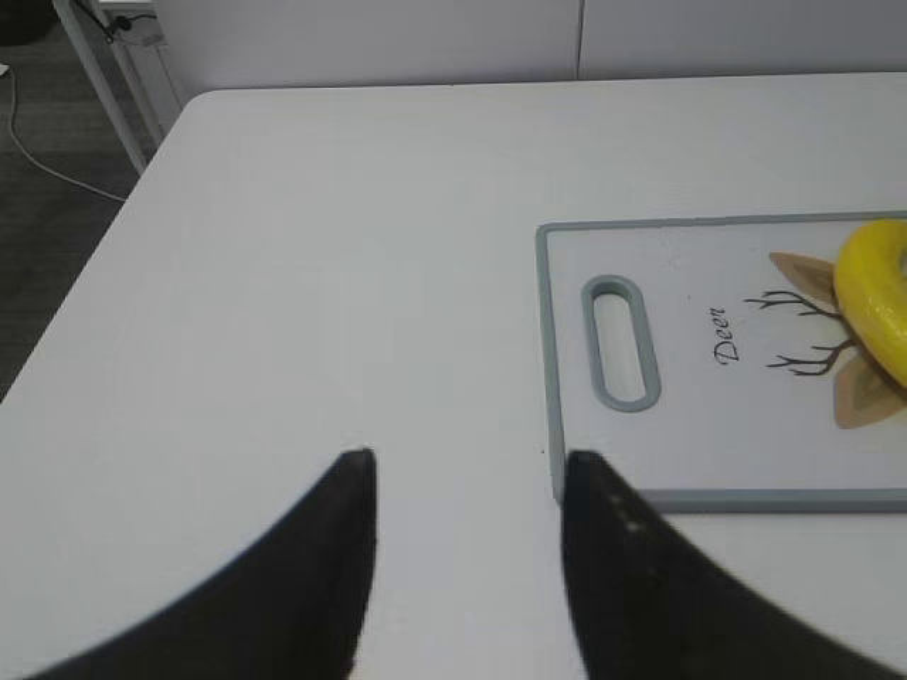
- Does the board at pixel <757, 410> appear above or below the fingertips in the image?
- Above.
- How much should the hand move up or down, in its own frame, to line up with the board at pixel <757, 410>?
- Down by 11.9cm.
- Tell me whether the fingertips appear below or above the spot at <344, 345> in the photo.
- Below.
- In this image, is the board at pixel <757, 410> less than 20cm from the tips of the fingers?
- No.
